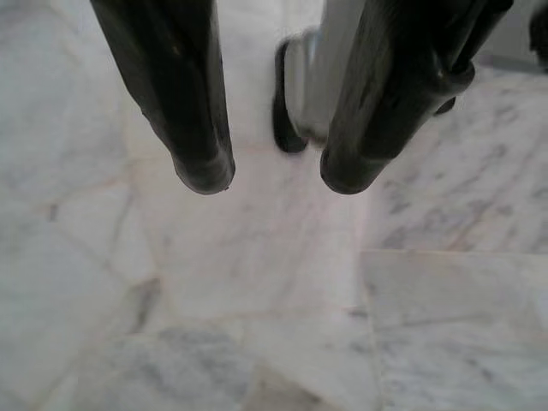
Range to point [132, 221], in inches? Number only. 23.7
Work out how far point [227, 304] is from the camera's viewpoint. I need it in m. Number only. 0.626
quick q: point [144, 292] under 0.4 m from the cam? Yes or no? No
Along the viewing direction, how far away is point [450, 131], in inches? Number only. 24.5
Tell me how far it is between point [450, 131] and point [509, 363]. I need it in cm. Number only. 50.8
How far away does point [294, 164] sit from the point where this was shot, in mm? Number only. 608
